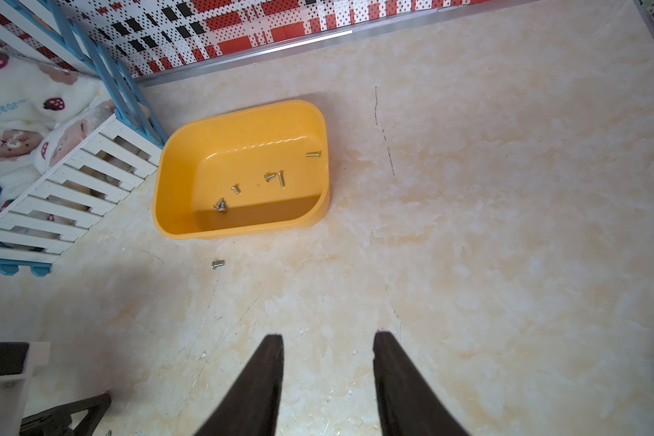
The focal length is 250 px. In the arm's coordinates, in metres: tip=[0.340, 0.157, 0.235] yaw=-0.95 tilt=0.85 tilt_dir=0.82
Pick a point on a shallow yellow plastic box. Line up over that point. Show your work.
Shallow yellow plastic box: at (178, 148)
Where the gripper would land: (365, 327)
Gap right in the picture ≈ -0.261 m
Gap up in the picture ≈ 0.230 m
Picture right, in the arm's axes = (cos(yaw), sin(yaw)) = (cos(-0.95), sin(-0.95)) = (0.582, -0.813)
Picture up, in the arm's axes = (-sin(yaw), cos(yaw)) = (0.813, 0.582)
Move = gap right × picture right + gap up × picture up = -0.261 × (0.582, -0.813) + 0.230 × (0.813, 0.582) = (0.035, 0.346) m
New position = tip + move = (0.340, 0.157) + (0.035, 0.346) = (0.375, 0.503) m
Length of the move = √(0.035² + 0.346²) = 0.348 m
Already lined up (within 0.02 m)? 0.348 ≥ 0.02, so no
